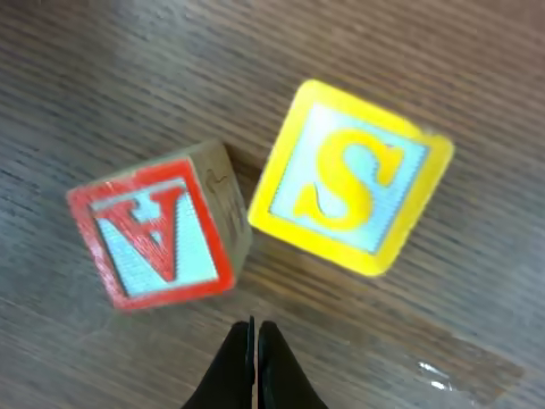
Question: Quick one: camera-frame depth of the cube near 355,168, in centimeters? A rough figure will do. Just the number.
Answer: 7

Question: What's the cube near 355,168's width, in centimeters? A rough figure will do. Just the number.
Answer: 3

